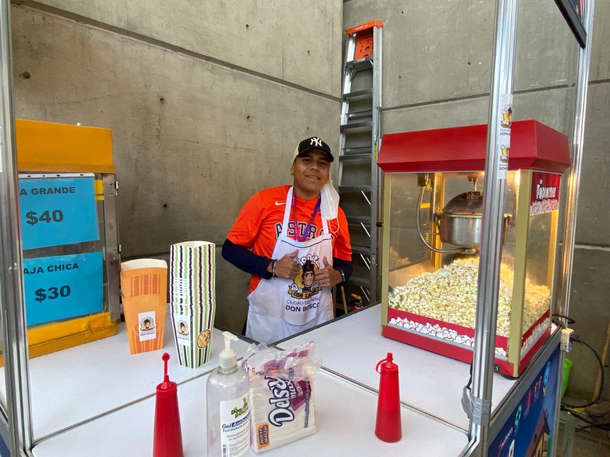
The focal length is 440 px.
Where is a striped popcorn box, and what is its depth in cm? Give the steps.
Location: (193, 300)
Opposite edges: (193, 241), (193, 367)
Size in pixels = 367 - 241 = 126 px
Physical size ≈ 32.9 cm
Distance = focal length · physical size / size in pixels = 440 · 32.9 / 126 = 114.9 cm
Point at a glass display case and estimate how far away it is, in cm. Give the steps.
Location: (454, 239)
Opposite edges: (463, 360), (474, 126)
Size in pixels = √((474 - 463)² + (360 - 126)²) = 234 px
Physical size ≈ 66.9 cm
Distance = focal length · physical size / size in pixels = 440 · 66.9 / 234 = 125.8 cm
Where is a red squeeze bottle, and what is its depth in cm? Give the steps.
Location: (389, 402)
Opposite edges: (388, 352), (389, 442)
Size in pixels = √((389 - 388)² + (442 - 352)²) = 90 px
Physical size ≈ 18.9 cm
Distance = focal length · physical size / size in pixels = 440 · 18.9 / 90 = 92.4 cm
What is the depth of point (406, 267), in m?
1.38
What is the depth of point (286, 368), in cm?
90.6
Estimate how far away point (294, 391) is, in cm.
89.0
